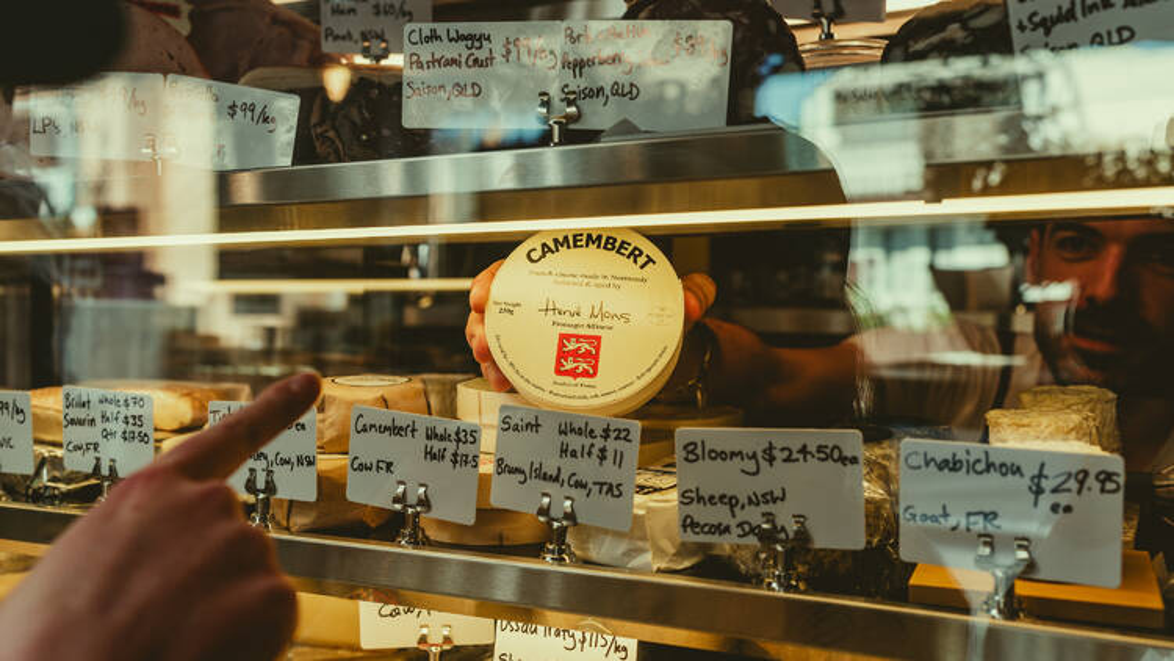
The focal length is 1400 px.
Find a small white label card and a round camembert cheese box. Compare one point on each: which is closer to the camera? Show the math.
Small white label card: pixel (1013, 508), depth ≈ 64.9 cm
Round camembert cheese box: pixel (586, 320), depth ≈ 80.1 cm
Comparison: 64.9 < 80.1
Closer: small white label card
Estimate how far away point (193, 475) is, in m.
0.55
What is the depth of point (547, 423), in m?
0.75
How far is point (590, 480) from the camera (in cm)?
73.9
